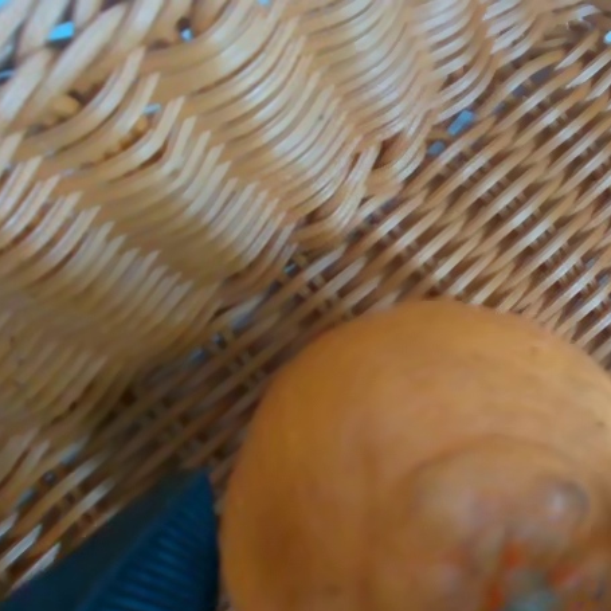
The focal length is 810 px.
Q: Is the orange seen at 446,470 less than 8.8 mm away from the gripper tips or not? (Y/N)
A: N.
